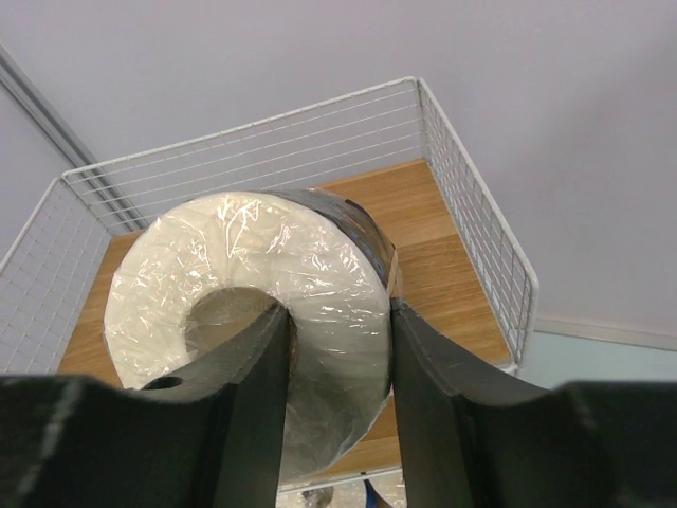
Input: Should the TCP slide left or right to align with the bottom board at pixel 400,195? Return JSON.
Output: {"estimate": "right"}
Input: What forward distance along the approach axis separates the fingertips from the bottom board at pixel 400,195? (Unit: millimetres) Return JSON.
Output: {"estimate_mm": 160}
